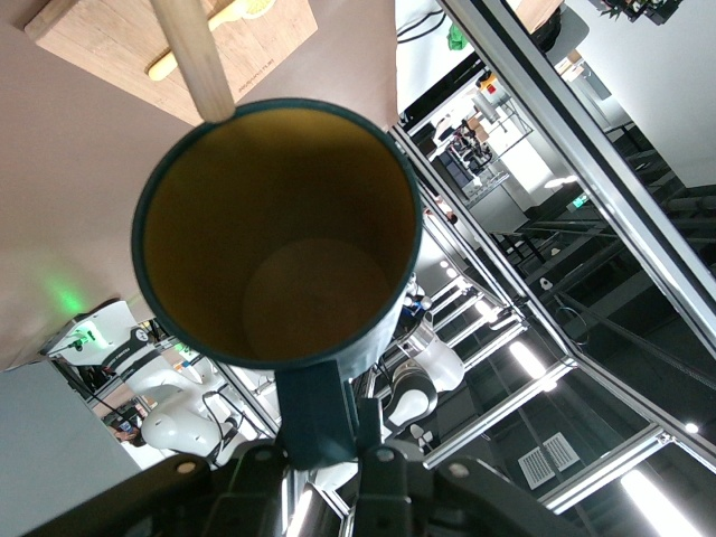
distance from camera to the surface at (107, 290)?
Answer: It's roughly 41.4 inches from the lens.
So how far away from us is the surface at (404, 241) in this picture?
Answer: 5.8 inches or so.
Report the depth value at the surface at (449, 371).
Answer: The camera is 40.2 inches from the surface at (449, 371).
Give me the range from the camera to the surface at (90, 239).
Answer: 30.1 inches from the camera.
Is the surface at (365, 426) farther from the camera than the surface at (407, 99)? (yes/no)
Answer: No
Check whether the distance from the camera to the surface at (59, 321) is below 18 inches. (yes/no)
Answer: No
